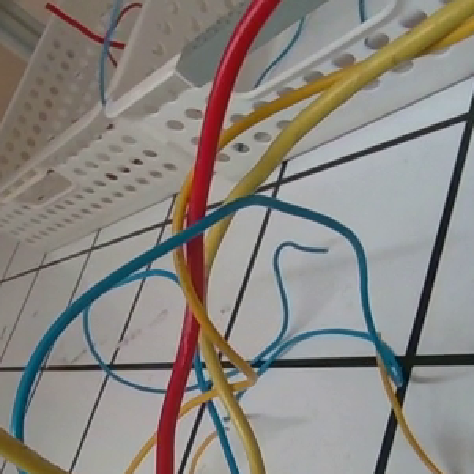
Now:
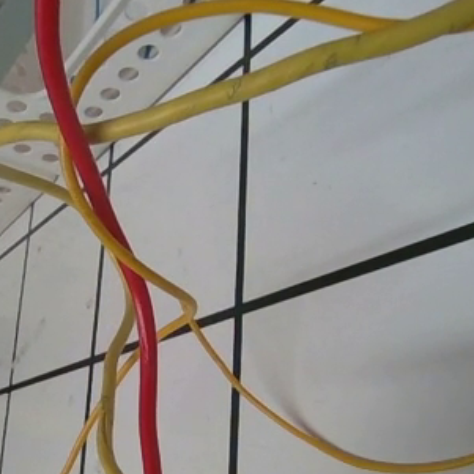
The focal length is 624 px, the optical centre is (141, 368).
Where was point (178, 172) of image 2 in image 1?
[362, 207]
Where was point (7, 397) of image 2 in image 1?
[104, 375]
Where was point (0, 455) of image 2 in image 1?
[85, 429]
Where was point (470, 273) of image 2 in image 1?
out of view
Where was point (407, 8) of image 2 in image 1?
out of view
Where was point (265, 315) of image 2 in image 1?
[441, 374]
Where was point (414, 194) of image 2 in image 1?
out of view
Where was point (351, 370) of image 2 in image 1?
out of view
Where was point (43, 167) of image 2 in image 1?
hidden
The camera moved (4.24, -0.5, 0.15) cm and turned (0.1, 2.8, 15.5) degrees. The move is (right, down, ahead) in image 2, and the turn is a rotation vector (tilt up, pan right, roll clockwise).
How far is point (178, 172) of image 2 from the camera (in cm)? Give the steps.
In image 1: (362, 207)
Lens distortion: small
Without the rotation = (362, 207) rotated by (-0.1, -2.8, -15.5) degrees = (279, 162)
Parallax in x = 279 - 178 = 101 px
Pixels from centre = 279 - 141 = 138 px
Depth = (focal length × move right - pixels from centre × move ahead) / parallax = (624 × 4.24 - 138 × 0.15) / 101 = (2645.76 - 20.7) / 101 = 2625.06 / 101 = 26.0 cm
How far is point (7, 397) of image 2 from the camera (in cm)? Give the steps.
In image 1: (104, 375)
Lens distortion: small
Without the rotation = (104, 375) rotated by (-0.1, -2.8, -15.5) degrees = (77, 390)
Parallax in x = 77 - 7 = 70 px
Pixels from centre = 77 - 141 = -64 px
Depth = (focal length × move right - pixels from centre × move ahead) / parallax = (624 × 4.24 - (-64) × 0.15) / 70 = (2645.76 - (-9.6)) / 70 = 2655.36 / 70 = 37.9 cm
